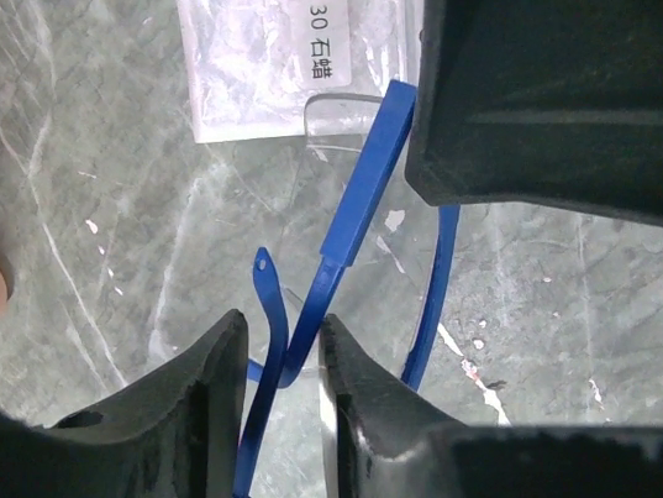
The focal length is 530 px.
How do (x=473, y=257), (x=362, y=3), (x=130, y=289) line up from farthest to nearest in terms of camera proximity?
(x=130, y=289) → (x=473, y=257) → (x=362, y=3)

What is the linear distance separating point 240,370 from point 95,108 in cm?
13.9

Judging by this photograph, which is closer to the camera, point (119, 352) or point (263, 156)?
point (263, 156)

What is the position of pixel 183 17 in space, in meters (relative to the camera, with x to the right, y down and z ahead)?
(-0.054, -0.085, 0.193)

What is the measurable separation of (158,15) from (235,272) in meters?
0.10

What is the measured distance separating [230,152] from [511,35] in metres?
0.14

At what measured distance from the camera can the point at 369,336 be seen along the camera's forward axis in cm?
22.0

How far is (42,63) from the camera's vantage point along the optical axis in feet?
0.68

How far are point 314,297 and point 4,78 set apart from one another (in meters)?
0.17

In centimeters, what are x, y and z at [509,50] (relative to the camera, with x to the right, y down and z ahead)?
(2.8, -3.1, 8.6)

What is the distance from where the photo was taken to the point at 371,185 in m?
0.12

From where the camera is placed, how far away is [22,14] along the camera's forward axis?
203 millimetres

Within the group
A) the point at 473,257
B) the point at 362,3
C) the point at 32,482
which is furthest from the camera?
the point at 473,257

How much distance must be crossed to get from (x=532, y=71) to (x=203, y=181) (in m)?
0.15

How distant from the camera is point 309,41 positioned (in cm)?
18.6

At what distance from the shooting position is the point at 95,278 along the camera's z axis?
233mm

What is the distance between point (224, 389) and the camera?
10.4 centimetres

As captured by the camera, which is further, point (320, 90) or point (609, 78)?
point (320, 90)

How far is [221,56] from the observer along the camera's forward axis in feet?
0.64

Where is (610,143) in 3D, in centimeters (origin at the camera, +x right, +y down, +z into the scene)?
(4.5, -1.7, 8.9)

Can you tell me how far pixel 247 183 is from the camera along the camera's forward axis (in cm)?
20.9

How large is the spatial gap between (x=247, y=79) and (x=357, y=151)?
48mm

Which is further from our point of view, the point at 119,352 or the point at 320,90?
the point at 119,352
